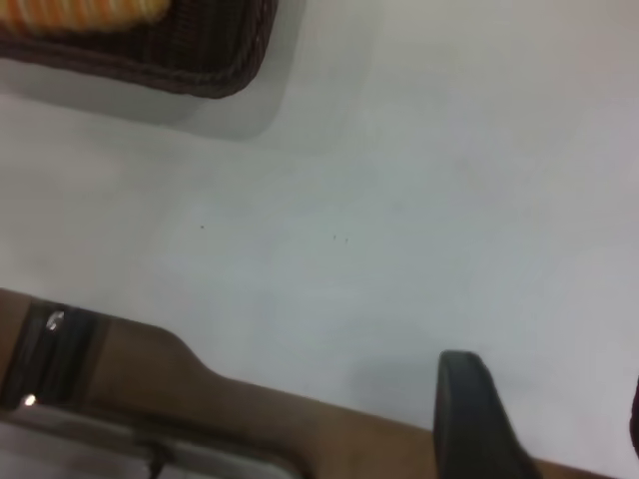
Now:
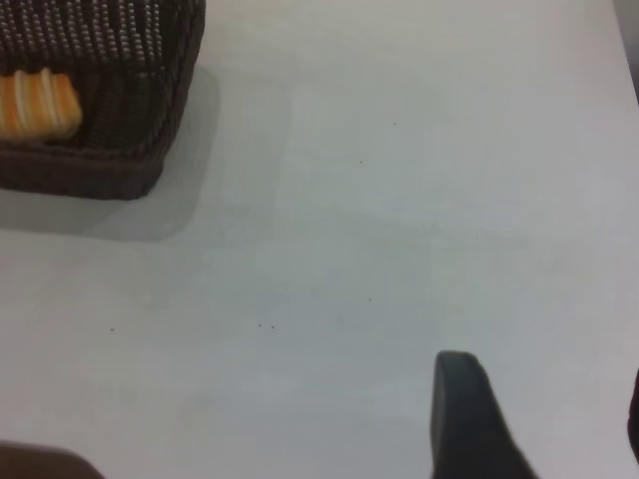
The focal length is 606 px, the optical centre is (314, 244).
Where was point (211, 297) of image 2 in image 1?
[290, 205]
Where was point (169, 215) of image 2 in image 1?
[254, 113]
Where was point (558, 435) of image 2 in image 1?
[595, 368]
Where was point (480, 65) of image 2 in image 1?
out of view
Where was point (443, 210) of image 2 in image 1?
[534, 128]
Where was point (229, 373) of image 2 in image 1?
[302, 279]
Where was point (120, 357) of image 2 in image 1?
[208, 254]
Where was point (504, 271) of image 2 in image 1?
[583, 203]
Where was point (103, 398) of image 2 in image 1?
[194, 289]
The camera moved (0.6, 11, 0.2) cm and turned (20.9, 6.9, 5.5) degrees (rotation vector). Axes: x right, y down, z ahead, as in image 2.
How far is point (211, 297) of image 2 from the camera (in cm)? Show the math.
Match in image 1: (290, 205)
Lens distortion: small
Corrected for the turn = (290, 205) rotated by (-20.9, -6.9, -5.5) degrees = (220, 439)
Parallax in y = 439 - 297 = 142 px
Pixels from centre = 439 - 244 = 195 px
Depth = (focal length × move down - pixels from centre × move ahead) / parallax = (606 × 11 - 195 × 0.2) / 142 = (6666 - 39) / 142 = 6627 / 142 = 46.7 cm
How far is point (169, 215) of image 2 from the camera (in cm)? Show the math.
Match in image 1: (254, 113)
Lens distortion: small
Corrected for the turn = (254, 113) rotated by (-20.9, -6.9, -5.5) degrees = (178, 346)
Parallax in y = 346 - 215 = 131 px
Pixels from centre = 346 - 244 = 102 px
Depth = (focal length × move down - pixels from centre × move ahead) / parallax = (606 × 11 - 102 × 0.2) / 131 = (6666 - 20.4) / 131 = 6645.6 / 131 = 50.7 cm
